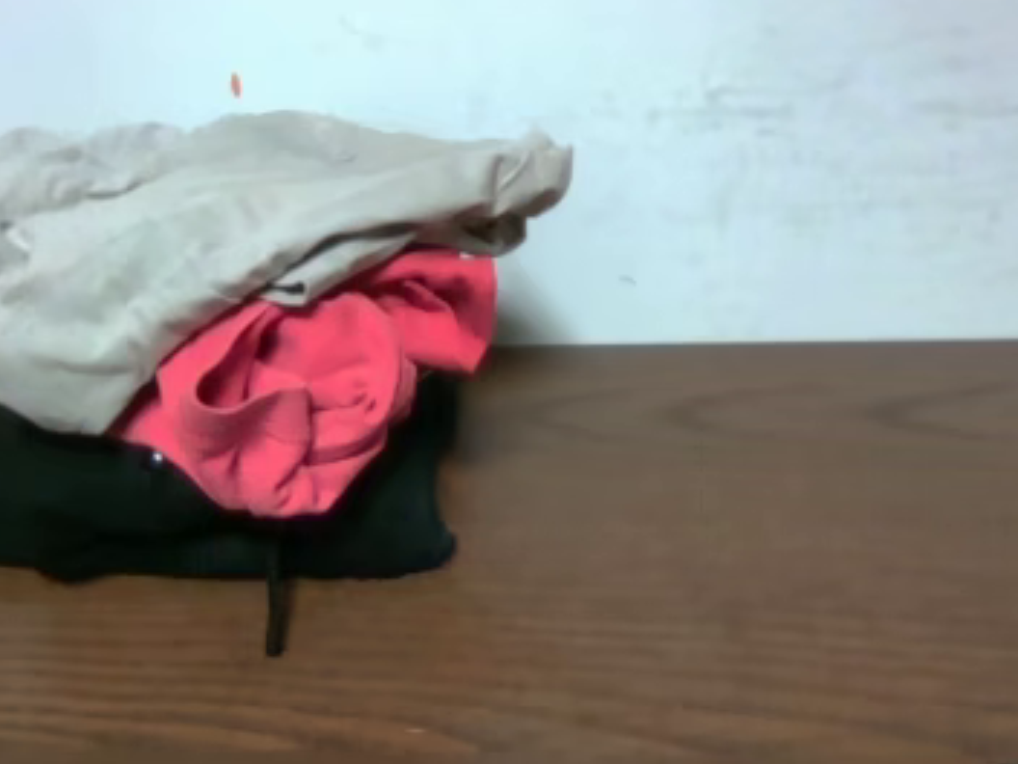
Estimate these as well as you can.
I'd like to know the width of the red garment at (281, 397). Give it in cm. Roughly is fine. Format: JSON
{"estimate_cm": 7}

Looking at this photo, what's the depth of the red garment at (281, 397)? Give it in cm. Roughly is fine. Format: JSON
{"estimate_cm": 34}

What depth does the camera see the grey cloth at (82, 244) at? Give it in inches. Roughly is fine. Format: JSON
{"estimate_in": 14}

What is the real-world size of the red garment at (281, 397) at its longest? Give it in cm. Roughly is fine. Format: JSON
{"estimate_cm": 14}

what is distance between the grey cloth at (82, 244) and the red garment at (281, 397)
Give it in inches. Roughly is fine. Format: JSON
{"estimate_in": 4}

